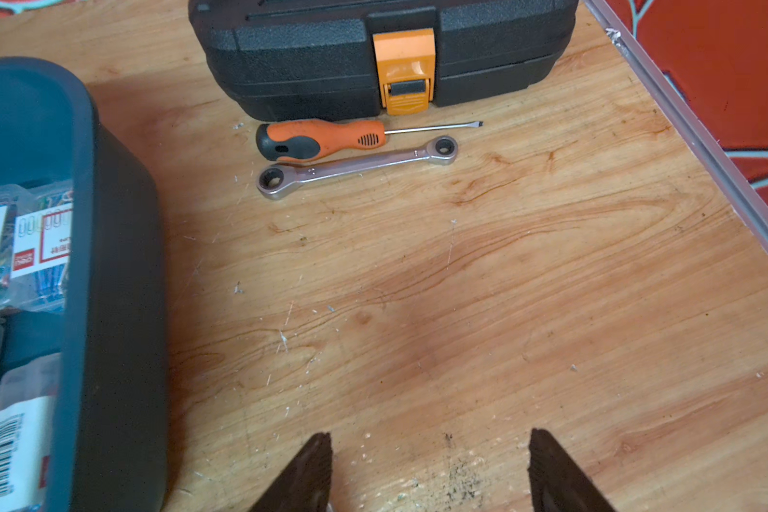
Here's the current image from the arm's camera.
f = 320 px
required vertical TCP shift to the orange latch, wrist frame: Up 11 cm.
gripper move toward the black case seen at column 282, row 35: Left 9 cm, up 11 cm and forward 16 cm.
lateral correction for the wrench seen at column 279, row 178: Left 11 cm.
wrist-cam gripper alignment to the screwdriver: Left 9 cm and up 6 cm.
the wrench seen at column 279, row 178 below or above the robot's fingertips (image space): Above.
